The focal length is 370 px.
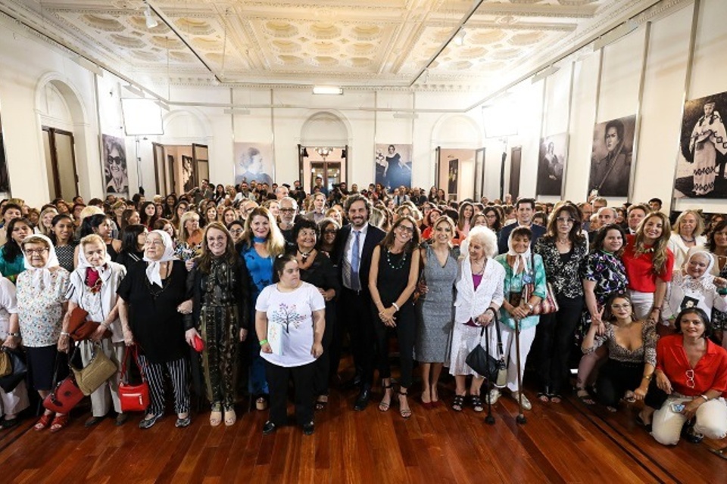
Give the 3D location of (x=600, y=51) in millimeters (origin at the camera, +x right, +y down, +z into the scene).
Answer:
(5628, -4547, 8758)

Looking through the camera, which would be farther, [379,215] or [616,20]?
[616,20]

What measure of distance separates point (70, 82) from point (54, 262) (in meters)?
8.92

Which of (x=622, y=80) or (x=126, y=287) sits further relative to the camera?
(x=622, y=80)

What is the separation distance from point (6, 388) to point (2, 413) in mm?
417

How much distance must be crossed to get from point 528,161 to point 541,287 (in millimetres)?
10217

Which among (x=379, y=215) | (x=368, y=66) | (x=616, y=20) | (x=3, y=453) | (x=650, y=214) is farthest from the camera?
(x=368, y=66)

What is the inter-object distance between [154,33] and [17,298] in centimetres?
944

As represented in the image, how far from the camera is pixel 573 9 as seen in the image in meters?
8.34

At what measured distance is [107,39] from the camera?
10.3 meters

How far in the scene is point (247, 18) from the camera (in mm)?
8945

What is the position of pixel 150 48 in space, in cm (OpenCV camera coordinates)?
(-635, -579, 1098)

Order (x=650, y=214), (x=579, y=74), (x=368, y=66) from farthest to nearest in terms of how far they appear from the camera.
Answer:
1. (x=368, y=66)
2. (x=579, y=74)
3. (x=650, y=214)

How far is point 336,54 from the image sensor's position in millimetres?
11742

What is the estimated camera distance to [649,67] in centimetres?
743

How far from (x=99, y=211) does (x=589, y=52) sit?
10.9 meters

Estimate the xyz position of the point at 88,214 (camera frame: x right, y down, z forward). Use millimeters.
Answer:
(-3218, -323, 4305)

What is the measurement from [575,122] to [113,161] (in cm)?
1349

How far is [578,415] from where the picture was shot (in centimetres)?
336

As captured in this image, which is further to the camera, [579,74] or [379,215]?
[579,74]

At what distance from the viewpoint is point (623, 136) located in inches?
317

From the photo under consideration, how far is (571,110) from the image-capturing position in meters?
9.84

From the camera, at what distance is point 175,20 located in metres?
9.13
